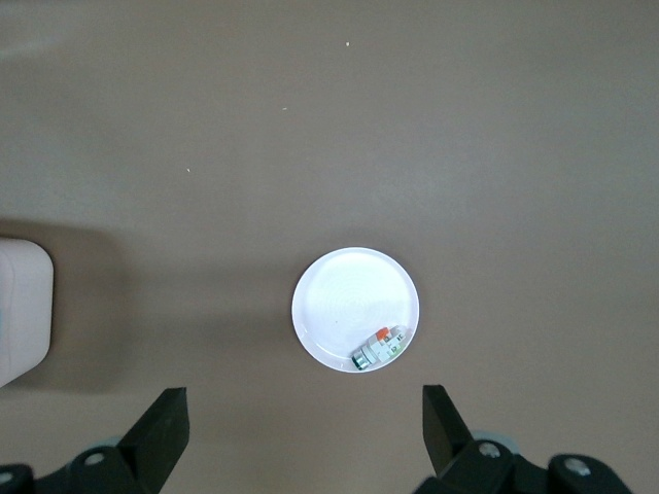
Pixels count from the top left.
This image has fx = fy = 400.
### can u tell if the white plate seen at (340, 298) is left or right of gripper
right

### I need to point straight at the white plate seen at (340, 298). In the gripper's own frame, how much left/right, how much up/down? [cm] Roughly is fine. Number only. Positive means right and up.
3, -6

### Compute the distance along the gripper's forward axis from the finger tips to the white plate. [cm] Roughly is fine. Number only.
42

